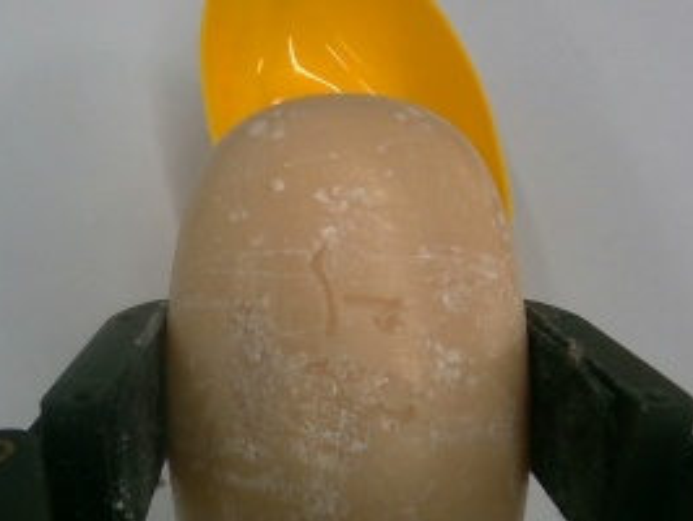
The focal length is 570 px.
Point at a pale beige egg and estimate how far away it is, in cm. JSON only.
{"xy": [350, 358], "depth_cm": 7.4}
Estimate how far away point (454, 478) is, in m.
0.07
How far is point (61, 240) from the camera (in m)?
0.19
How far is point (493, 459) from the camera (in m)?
0.08
